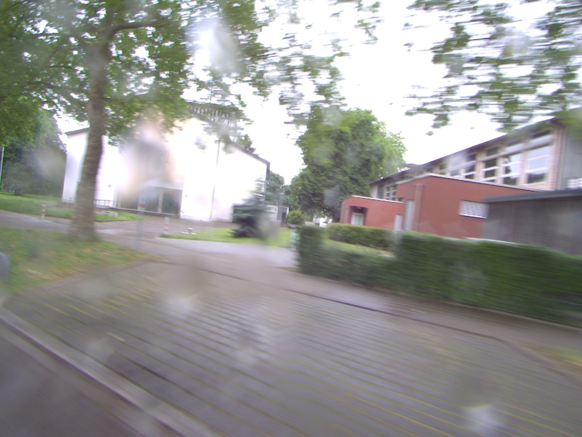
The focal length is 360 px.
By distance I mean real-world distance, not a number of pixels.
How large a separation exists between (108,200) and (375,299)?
45.4 meters

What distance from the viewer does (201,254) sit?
12.8 metres

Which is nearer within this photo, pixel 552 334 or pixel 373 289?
pixel 552 334

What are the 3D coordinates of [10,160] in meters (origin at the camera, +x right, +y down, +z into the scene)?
(-38.20, -7.62, 51.45)

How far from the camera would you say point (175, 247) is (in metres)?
14.1

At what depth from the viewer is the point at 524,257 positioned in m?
7.50

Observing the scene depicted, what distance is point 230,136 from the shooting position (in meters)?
13.1

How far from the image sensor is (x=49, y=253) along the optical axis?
355 inches

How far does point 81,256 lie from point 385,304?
7510 mm

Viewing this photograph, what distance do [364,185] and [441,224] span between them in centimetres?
2364

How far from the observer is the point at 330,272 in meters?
9.97

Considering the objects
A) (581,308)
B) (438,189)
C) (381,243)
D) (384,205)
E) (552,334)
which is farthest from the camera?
(384,205)

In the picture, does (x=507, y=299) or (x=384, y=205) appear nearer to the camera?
(x=507, y=299)

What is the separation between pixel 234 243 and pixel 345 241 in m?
9.68

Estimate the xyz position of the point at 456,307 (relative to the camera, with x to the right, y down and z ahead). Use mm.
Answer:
(3704, 1917, 7798)

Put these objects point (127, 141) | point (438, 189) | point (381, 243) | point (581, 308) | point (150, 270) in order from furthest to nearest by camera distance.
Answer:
point (381, 243) → point (127, 141) → point (438, 189) → point (150, 270) → point (581, 308)

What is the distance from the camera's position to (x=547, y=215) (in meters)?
9.74

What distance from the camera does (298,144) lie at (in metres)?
9.40

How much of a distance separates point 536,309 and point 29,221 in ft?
69.5

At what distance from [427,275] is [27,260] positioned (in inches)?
348

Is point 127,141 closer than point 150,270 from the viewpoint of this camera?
No

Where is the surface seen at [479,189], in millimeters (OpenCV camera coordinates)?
(9310, -1350, 17261)

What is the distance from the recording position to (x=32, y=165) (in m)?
52.9
